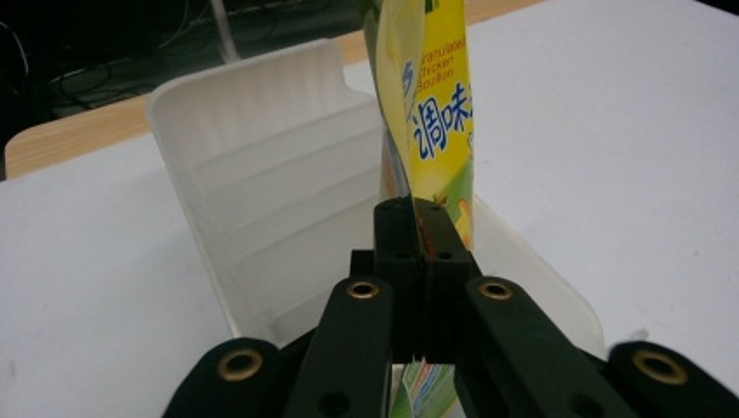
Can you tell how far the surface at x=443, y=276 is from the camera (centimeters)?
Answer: 8.1
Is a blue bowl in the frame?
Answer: No
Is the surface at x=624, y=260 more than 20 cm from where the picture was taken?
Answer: Yes
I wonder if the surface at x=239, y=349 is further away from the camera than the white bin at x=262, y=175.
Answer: No
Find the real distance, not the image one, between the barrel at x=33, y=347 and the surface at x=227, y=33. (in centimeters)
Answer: Not in view
